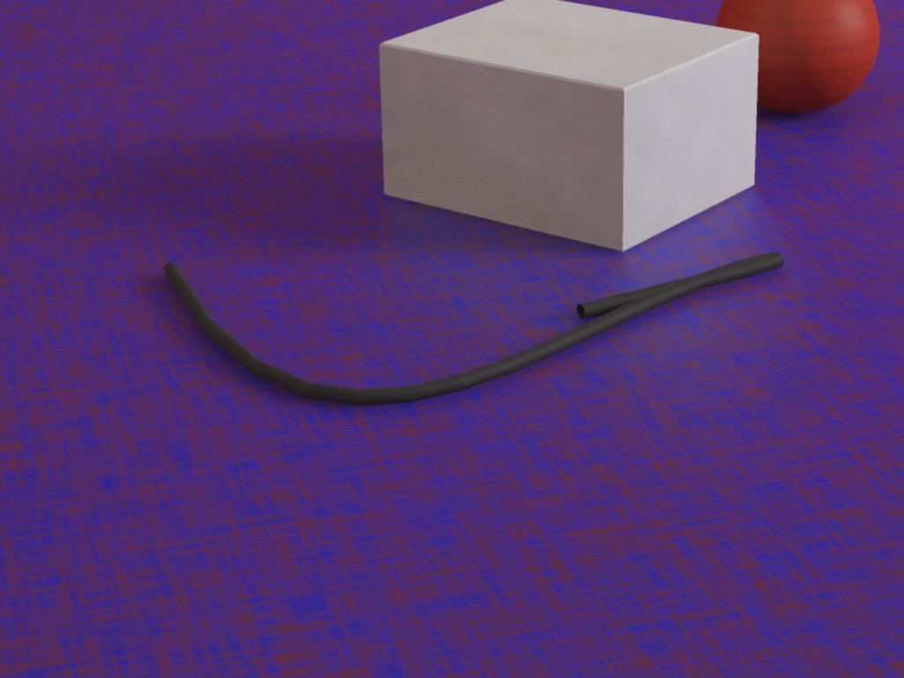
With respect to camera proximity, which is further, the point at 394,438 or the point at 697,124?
the point at 697,124

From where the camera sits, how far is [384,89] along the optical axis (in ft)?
2.541

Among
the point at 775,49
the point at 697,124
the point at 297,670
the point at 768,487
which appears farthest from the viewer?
the point at 775,49

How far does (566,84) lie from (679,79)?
3.9 cm

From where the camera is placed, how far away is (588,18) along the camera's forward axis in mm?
793

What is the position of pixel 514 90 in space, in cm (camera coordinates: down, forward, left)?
(-8.0, 74.0, -2.0)

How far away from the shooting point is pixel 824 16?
83.6 centimetres

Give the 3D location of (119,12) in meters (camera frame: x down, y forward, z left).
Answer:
(-0.147, 1.034, 0.150)

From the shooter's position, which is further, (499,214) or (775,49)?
(775,49)

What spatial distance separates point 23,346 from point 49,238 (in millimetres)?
93

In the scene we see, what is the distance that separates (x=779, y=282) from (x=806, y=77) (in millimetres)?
158

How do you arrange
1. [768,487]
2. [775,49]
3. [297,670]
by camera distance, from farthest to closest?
[775,49]
[768,487]
[297,670]

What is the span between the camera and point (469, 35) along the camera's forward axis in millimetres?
775

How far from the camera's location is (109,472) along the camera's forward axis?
0.592m

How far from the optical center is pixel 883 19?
39.13 inches

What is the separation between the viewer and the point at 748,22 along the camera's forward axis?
0.844 m

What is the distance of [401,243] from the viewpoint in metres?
0.746

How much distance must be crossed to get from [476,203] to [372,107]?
138 millimetres

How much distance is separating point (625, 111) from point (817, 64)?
149mm

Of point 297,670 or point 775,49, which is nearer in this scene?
point 297,670

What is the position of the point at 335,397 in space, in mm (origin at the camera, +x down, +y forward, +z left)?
(16, 627, 32)

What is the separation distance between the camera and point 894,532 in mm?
552

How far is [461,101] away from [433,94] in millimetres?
12
